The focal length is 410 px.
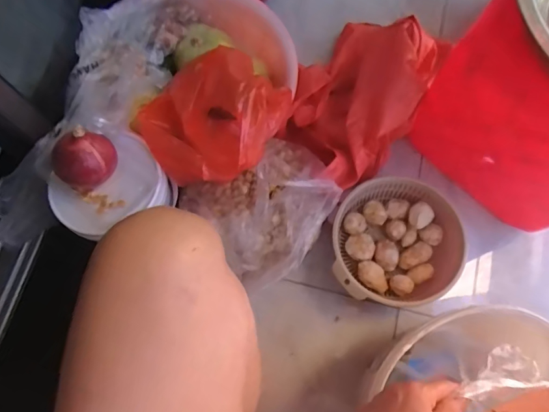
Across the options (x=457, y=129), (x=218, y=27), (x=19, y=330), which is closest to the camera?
(x=457, y=129)

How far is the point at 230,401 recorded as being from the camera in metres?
0.325

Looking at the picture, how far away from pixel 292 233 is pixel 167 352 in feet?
1.106

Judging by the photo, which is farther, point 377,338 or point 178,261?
point 377,338

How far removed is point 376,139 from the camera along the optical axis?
0.675 m

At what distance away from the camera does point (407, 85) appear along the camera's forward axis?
0.638 metres

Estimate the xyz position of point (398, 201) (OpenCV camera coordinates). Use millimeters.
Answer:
(218, -9, 727)

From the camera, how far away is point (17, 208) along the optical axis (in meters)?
0.677

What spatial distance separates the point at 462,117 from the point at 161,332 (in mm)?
527

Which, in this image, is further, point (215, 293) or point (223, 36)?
point (223, 36)

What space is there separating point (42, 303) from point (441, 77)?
0.746 meters

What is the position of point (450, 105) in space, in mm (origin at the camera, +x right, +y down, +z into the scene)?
(260, -149, 612)

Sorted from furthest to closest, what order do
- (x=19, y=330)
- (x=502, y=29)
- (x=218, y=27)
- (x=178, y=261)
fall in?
(x=218, y=27), (x=19, y=330), (x=502, y=29), (x=178, y=261)

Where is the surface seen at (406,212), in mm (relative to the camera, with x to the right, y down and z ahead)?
(231, 12, 725)

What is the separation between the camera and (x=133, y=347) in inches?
11.75

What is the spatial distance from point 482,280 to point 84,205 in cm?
69.2

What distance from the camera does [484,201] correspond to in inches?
28.57

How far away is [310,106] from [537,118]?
0.336m

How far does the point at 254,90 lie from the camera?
0.534 meters

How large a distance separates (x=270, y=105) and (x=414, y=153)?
0.362 meters

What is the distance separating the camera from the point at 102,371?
306 mm

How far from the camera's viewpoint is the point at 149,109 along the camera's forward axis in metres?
0.577

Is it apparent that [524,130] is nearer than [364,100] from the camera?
Yes
